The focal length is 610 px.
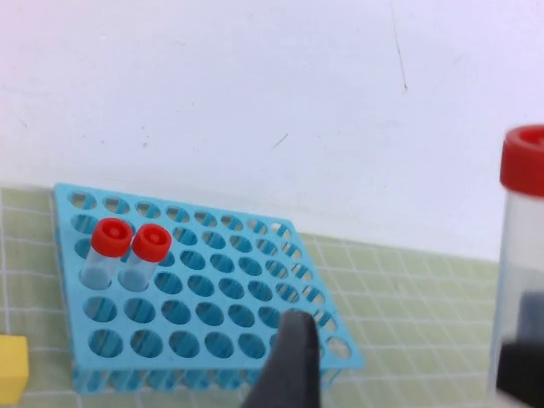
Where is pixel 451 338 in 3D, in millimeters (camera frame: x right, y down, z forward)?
(233, 175, 796)

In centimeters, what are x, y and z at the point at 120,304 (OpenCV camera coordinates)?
(-12.4, 8.3, 50.0)

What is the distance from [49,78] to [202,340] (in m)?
0.270

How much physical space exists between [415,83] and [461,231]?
310mm

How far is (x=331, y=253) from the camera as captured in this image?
81.6 centimetres

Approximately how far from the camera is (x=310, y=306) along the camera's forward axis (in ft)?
2.002

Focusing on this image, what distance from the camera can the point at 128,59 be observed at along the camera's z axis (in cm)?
55.5

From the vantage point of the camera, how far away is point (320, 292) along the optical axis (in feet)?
2.101

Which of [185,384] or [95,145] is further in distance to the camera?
[95,145]

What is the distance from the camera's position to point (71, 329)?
0.461 metres

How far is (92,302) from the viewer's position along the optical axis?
496mm

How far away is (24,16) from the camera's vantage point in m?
0.504

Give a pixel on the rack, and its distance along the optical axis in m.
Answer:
(195, 303), 0.538 m

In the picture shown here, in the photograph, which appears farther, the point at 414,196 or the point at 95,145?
the point at 414,196

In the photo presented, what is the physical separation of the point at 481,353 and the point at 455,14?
1.428 ft

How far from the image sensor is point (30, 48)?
523 millimetres

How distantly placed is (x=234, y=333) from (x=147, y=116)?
0.757 feet

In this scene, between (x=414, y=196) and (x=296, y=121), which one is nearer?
(x=296, y=121)
